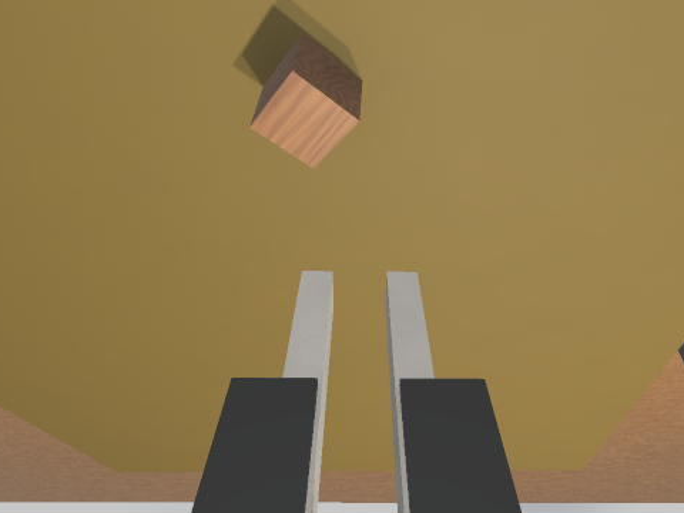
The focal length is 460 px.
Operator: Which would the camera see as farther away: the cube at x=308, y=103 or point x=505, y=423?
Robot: point x=505, y=423
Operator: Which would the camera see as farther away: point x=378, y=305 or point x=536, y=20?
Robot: point x=378, y=305
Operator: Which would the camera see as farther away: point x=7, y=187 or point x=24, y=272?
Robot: point x=24, y=272
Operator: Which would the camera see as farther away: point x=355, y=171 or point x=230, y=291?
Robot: point x=230, y=291
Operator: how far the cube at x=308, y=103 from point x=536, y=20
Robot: 0.111 m
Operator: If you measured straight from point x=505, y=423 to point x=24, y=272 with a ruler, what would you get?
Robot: 0.534 m
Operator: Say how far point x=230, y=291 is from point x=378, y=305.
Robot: 0.123 m
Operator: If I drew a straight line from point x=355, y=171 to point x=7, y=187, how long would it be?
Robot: 0.227 m
